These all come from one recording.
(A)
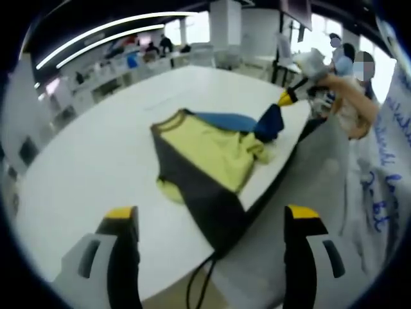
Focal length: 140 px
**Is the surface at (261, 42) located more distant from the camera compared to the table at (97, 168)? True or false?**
true

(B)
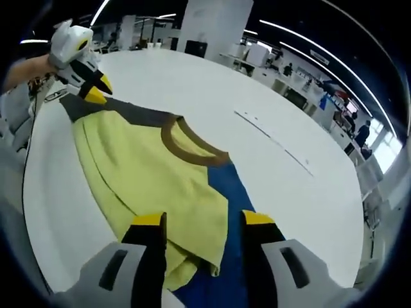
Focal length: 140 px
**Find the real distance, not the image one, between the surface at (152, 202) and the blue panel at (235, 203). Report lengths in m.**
0.112

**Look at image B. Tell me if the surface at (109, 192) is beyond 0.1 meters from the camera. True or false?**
true

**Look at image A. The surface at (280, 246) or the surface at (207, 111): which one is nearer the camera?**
surface at (280, 246)

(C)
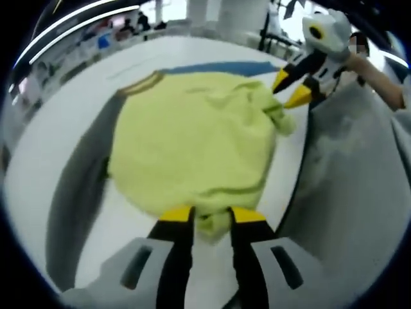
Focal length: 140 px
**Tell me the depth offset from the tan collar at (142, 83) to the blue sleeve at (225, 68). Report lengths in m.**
0.081

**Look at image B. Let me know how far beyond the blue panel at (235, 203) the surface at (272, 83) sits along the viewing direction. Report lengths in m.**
1.538

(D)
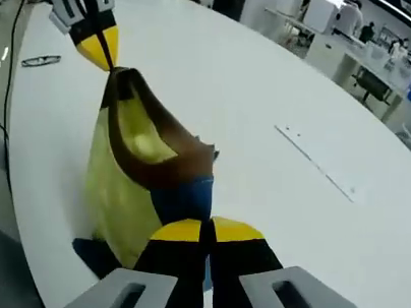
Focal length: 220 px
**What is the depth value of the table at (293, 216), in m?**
0.354

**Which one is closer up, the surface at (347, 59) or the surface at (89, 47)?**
surface at (89, 47)

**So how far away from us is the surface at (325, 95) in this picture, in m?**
0.716

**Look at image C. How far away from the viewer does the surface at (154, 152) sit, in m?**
0.169

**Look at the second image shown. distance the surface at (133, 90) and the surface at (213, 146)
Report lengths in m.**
0.302

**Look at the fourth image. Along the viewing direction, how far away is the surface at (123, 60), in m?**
0.560

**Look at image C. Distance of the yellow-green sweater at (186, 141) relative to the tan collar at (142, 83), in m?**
0.224

